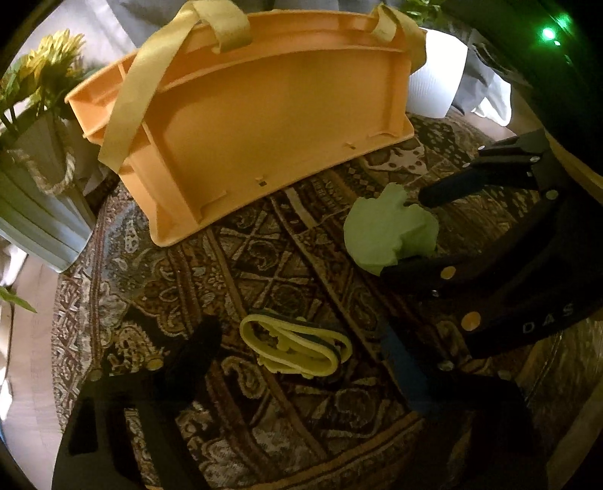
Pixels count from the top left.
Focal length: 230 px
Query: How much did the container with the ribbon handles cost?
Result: Can't tell from the photo.
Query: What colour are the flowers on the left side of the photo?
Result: The flowers are yellow.
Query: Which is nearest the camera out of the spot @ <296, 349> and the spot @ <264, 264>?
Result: The spot @ <296, 349>.
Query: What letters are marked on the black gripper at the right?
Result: The letters DAS.
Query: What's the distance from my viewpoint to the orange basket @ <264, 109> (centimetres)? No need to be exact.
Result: Approx. 14 cm.
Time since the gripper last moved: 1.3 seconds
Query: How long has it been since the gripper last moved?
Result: 1.3 seconds.
